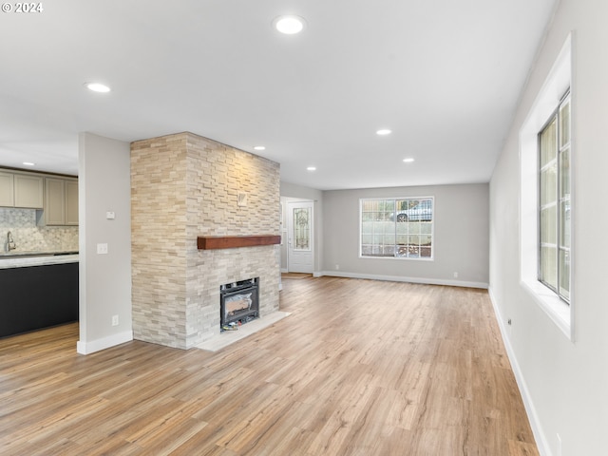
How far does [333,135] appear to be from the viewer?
3.79 m

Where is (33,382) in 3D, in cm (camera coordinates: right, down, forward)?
(-240, 137, 292)

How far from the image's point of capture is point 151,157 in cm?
393

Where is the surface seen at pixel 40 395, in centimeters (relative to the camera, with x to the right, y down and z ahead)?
(-215, 137, 269)

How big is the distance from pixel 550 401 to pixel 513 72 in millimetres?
2051

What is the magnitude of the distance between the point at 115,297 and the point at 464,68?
13.7ft

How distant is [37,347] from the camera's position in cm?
379

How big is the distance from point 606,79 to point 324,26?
4.03 feet

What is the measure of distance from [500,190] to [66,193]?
7.65 m

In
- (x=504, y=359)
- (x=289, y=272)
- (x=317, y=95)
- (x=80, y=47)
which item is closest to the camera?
(x=80, y=47)

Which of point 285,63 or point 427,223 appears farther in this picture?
point 427,223

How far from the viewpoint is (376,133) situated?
3695mm

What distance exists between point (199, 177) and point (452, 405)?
3320 mm

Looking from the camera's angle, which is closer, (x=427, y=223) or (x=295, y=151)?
(x=295, y=151)

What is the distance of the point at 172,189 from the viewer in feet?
12.3

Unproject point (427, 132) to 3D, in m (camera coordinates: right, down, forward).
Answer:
(1.37, -1.06, 3.65)

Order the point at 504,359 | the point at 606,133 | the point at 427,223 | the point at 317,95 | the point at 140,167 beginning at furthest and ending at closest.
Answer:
the point at 427,223
the point at 140,167
the point at 504,359
the point at 317,95
the point at 606,133

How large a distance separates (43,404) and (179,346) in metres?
1.32

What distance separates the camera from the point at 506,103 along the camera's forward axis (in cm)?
278

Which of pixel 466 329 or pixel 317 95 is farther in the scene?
pixel 466 329

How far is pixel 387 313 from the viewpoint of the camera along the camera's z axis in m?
5.29

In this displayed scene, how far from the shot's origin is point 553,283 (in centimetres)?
227

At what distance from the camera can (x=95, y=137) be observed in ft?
12.3
